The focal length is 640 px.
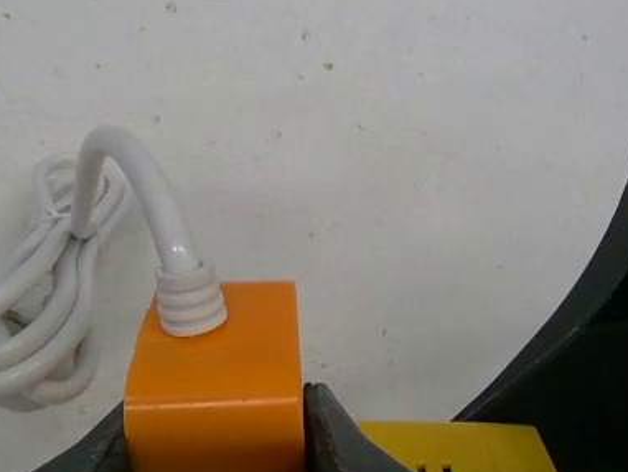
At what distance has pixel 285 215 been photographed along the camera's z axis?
381mm

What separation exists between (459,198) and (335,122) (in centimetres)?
9.6

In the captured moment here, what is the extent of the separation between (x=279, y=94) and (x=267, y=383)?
325 millimetres

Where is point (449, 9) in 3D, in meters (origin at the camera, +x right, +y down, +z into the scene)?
(0.101, -0.170, 0.506)

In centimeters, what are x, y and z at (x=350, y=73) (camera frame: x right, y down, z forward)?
(2.3, -10.8, 44.3)

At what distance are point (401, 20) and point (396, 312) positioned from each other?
223mm

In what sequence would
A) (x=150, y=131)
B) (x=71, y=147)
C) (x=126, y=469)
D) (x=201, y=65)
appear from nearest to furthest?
(x=126, y=469) < (x=71, y=147) < (x=150, y=131) < (x=201, y=65)

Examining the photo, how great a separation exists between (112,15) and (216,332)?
0.33 m

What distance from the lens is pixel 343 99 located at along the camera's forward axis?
0.43 meters

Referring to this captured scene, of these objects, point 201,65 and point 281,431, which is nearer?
point 281,431

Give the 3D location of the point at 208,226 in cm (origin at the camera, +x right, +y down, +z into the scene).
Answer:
(-5.9, -0.5, 35.8)

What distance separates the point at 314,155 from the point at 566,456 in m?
0.26

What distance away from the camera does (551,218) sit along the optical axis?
0.46m

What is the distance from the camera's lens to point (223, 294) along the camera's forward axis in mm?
132

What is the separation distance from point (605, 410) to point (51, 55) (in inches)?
13.03

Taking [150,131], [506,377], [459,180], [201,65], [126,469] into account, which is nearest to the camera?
[126,469]

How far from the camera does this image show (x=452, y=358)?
1.265 feet

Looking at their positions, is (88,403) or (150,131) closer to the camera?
(88,403)

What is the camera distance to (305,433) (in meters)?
0.12

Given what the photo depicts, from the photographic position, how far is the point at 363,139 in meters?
0.42

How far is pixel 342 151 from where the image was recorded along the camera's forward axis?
41.5 cm

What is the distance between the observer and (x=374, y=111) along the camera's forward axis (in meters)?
0.44

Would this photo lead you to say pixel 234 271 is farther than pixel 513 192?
No
